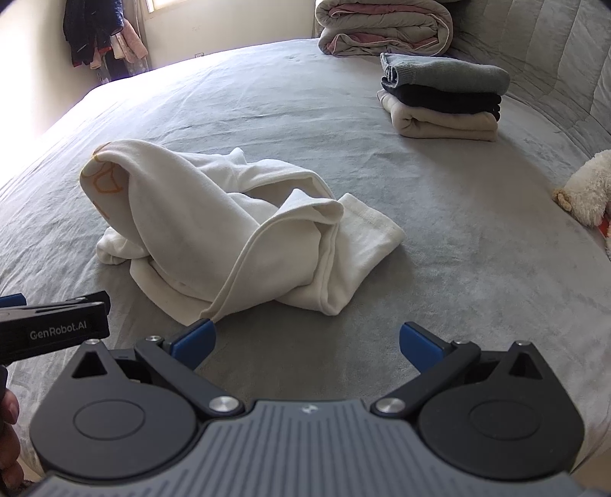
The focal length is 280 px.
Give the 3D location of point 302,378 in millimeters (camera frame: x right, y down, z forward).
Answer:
(-4, 90, 192)

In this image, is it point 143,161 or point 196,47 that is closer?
point 143,161

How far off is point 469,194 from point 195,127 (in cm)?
50.0

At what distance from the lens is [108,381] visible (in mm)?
55

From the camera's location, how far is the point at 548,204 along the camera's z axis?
287mm

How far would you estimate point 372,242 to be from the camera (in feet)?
0.836

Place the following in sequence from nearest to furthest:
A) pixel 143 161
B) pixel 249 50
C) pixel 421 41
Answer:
pixel 143 161 → pixel 421 41 → pixel 249 50

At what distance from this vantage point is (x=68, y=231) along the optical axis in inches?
13.07

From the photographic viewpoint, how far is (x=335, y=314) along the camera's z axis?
0.219 meters

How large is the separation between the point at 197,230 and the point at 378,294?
0.153 meters

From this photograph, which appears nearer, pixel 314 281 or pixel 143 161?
pixel 143 161

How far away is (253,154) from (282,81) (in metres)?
0.384

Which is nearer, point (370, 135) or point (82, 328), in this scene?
point (82, 328)

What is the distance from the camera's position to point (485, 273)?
235 mm

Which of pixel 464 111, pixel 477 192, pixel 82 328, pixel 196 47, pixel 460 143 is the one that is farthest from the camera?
pixel 196 47

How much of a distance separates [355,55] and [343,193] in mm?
814

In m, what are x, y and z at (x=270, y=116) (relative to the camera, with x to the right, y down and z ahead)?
(-0.070, -0.262, 0.493)

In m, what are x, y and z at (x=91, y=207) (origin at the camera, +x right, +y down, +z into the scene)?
(-0.356, -0.078, 0.366)

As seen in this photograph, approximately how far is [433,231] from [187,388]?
27.3cm

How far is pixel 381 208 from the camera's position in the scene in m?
0.303

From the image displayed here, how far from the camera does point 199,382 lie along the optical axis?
0.065 m

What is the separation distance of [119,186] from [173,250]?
0.261ft

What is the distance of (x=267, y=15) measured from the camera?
175.3 centimetres
